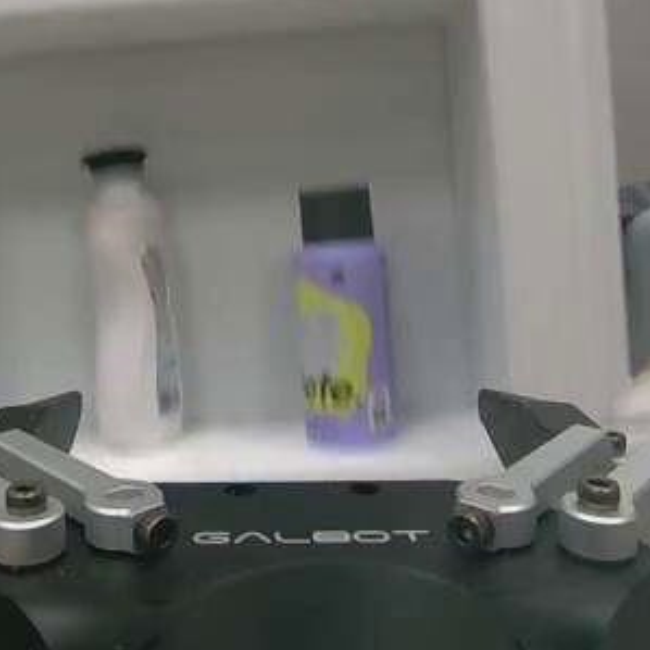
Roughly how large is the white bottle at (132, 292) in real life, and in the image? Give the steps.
True span ≈ 15.2 cm
Edge pixels: (125, 148), (140, 448)
Apparent span = √((140 - 125)² + (448 - 148)²) = 300 px
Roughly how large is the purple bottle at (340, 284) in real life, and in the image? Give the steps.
True span ≈ 12.2 cm
Edge pixels: (335, 189), (350, 443)
Apparent span = √((350 - 335)² + (443 - 189)²) = 254 px
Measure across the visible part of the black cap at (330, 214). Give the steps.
True span ≈ 3.3 cm
Edge pixels: (300, 218), (370, 211)
Apparent span = √((370 - 300)² + (218 - 211)²) = 70 px
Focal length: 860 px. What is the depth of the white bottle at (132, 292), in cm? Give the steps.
Distance = focal length · true span / apparent span = 860 · 15.2 / 300 = 43.6 cm
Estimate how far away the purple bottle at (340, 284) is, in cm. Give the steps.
Distance = focal length · true span / apparent span = 860 · 12.2 / 254 = 41.3 cm
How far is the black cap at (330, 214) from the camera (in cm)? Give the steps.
Distance = focal length · true span / apparent span = 860 · 3.3 / 70 = 40.5 cm
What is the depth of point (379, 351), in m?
0.410
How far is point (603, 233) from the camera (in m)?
0.366
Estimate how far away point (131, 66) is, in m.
0.485
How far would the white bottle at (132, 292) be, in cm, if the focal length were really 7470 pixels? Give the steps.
Distance = focal length · true span / apparent span = 7470 · 15.2 / 300 = 378.5 cm
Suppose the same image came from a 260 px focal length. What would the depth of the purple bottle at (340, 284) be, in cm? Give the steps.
Distance = focal length · true span / apparent span = 260 · 12.2 / 254 = 12.5 cm
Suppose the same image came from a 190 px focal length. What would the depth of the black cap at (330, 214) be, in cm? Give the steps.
Distance = focal length · true span / apparent span = 190 · 3.3 / 70 = 9.0 cm
